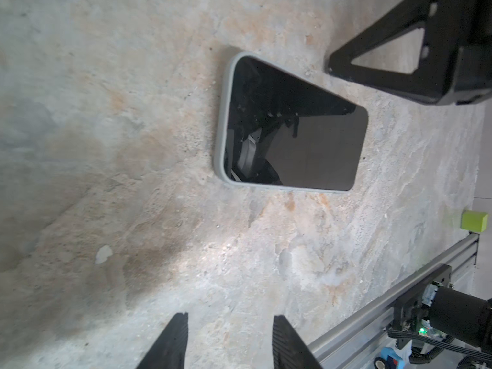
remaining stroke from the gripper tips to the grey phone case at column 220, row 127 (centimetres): 7.9
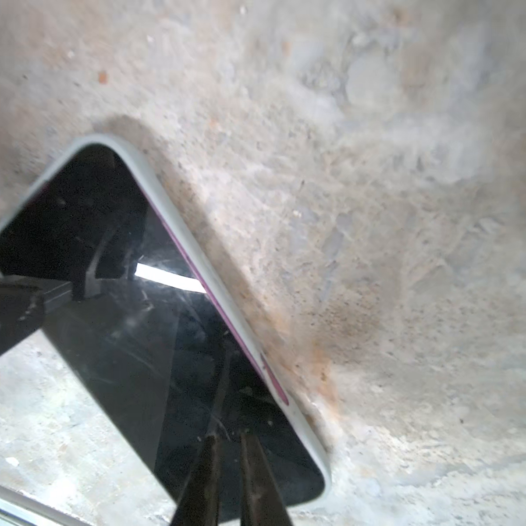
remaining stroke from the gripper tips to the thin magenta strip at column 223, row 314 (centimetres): 2.3
